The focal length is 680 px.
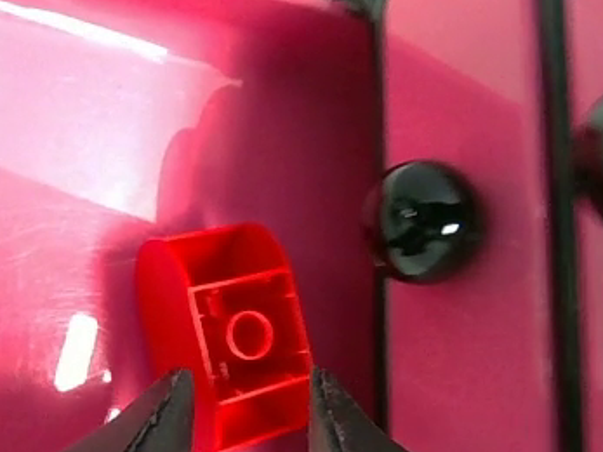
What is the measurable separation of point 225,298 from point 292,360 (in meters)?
0.03

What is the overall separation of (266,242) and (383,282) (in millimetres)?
35

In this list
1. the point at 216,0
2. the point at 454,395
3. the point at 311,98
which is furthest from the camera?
the point at 311,98

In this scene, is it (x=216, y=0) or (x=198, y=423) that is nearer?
(x=198, y=423)

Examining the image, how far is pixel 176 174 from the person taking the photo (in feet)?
0.74

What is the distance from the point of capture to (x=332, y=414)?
0.366 ft

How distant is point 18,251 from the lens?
195 mm

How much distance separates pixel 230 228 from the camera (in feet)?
0.64

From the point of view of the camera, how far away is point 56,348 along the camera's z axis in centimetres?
19.2

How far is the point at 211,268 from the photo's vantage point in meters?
0.19

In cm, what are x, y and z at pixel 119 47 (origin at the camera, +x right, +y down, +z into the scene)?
(-5.7, -5.5, 22.0)

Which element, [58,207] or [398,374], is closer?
[398,374]

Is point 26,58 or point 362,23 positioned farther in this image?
point 362,23

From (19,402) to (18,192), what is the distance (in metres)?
0.06

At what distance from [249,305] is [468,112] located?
0.07 meters

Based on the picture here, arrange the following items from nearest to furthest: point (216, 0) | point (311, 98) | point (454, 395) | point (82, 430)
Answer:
point (454, 395) < point (82, 430) < point (216, 0) < point (311, 98)

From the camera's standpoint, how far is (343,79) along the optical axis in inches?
10.01

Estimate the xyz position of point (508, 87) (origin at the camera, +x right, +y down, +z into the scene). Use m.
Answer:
(0.048, -0.032, 0.166)

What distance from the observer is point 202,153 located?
0.759 ft

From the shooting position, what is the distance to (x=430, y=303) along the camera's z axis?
175 millimetres

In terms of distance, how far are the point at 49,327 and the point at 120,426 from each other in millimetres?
99

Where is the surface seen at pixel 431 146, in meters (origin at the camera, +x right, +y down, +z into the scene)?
(0.034, -0.020, 0.184)

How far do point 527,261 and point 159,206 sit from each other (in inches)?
4.61
